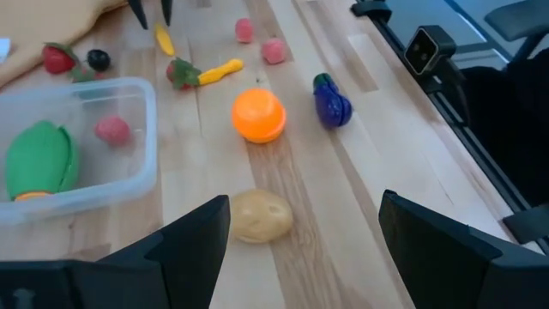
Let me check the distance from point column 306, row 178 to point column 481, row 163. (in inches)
Approximately 7.5 inches.

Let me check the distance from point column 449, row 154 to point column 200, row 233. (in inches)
Approximately 12.0 inches.

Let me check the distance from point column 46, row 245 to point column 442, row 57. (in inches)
Approximately 17.2 inches.

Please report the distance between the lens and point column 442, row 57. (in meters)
Approximately 0.317 meters.

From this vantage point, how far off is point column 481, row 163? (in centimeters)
Approximately 29.4 centimeters.

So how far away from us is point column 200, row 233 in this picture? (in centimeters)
Approximately 7.6 centimeters.

